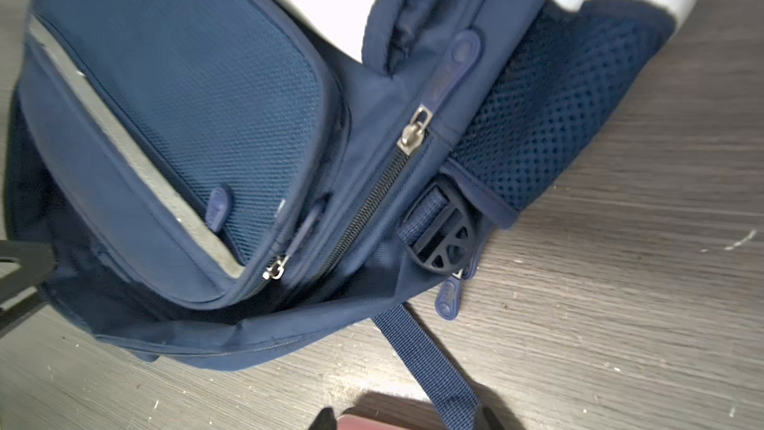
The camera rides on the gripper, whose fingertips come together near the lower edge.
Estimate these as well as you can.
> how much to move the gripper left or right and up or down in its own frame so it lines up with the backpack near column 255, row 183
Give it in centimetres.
Left: 7.4 cm, up: 4.5 cm.
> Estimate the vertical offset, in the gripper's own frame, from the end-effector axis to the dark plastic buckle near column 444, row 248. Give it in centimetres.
Up: 2.7 cm.
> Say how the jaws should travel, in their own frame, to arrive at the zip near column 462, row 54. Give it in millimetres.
Right: 16 mm, up: 93 mm, forward: 66 mm.
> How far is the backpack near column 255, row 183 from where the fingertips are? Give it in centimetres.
About 11.6 cm.
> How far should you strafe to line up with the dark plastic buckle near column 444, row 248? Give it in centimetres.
Right: 1.1 cm.
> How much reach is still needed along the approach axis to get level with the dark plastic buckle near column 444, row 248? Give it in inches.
About 2.1 in.
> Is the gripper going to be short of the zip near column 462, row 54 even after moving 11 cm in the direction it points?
Nope.
